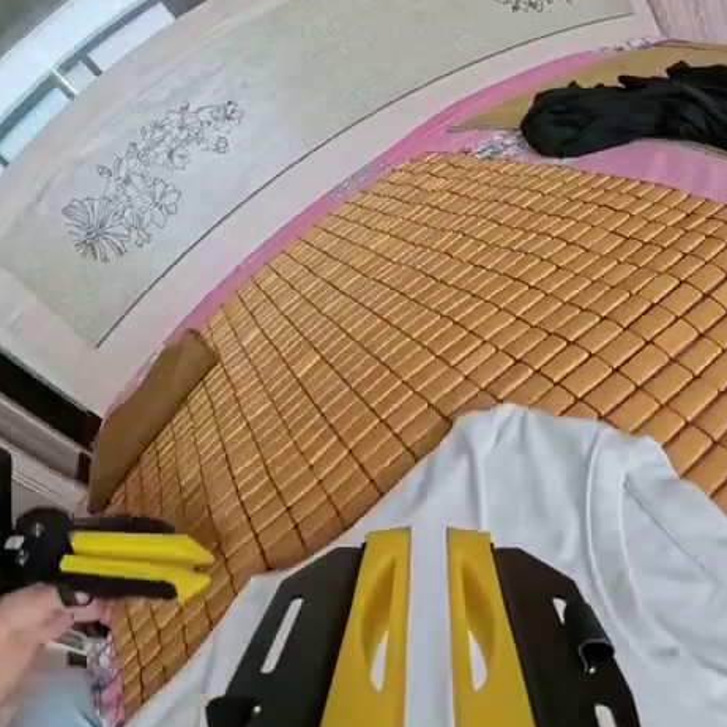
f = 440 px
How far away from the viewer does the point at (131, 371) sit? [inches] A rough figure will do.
I'd say 43 inches.

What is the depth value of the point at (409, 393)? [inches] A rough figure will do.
It's 18 inches away.

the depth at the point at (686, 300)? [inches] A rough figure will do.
14 inches or so.

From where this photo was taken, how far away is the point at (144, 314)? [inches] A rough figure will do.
The camera is 42 inches from the point at (144, 314).

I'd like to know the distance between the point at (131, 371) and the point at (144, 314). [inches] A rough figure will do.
Around 6 inches.

